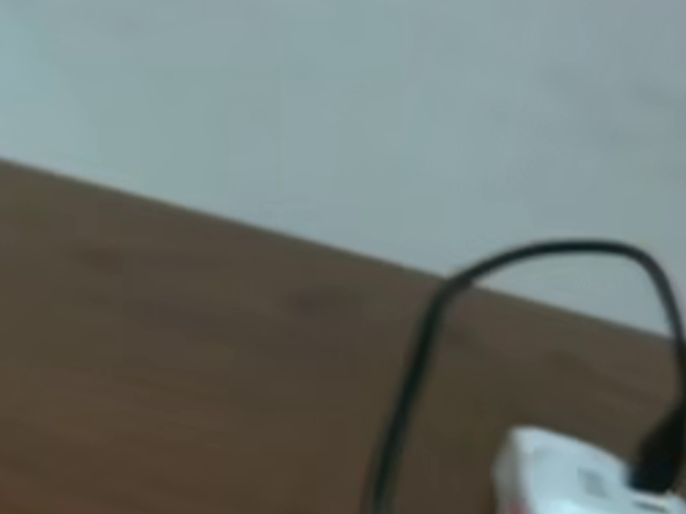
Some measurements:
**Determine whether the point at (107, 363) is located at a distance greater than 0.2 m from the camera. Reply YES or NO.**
YES

